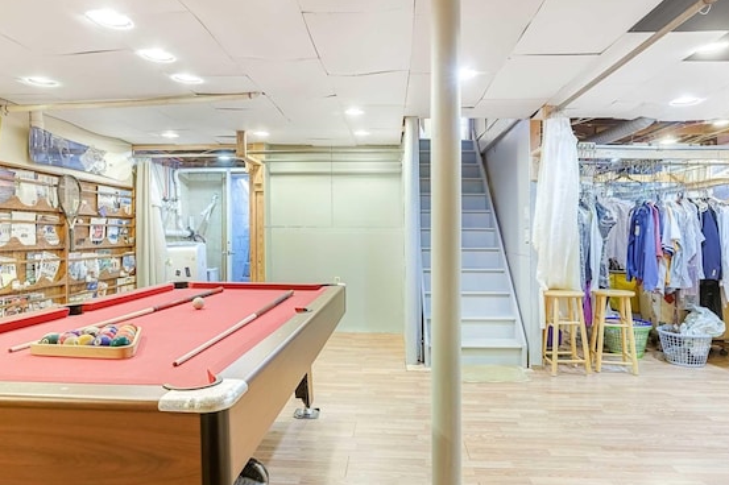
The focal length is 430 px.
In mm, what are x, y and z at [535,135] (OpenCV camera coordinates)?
(1592, -995, 3979)

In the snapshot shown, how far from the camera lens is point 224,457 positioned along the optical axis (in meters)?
0.91

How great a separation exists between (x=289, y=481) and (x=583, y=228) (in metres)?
3.25

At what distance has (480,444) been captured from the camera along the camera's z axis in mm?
2504

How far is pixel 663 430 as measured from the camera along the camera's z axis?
2668 mm

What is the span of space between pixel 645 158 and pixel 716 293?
1.67m

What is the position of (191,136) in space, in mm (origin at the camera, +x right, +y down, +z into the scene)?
(-1984, -1219, 4984)

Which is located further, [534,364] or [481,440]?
[534,364]

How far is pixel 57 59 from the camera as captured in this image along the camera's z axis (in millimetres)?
2741

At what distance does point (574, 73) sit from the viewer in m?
2.99

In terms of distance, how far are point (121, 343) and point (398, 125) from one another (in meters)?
3.70

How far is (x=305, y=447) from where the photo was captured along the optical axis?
8.20 feet

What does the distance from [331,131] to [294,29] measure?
239 cm

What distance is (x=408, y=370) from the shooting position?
3.94 m

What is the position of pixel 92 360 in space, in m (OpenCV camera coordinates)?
(-0.84, 0.37, 1.33)

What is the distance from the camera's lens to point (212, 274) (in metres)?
6.73

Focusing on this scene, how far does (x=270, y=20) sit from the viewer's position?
2.26 metres

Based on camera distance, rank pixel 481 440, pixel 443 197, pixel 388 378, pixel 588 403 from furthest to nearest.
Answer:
pixel 388 378, pixel 588 403, pixel 481 440, pixel 443 197

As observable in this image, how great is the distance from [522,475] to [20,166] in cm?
442

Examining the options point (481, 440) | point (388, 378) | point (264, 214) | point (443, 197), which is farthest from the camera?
point (264, 214)

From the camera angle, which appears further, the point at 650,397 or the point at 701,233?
the point at 701,233

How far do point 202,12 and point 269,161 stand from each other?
3.51m
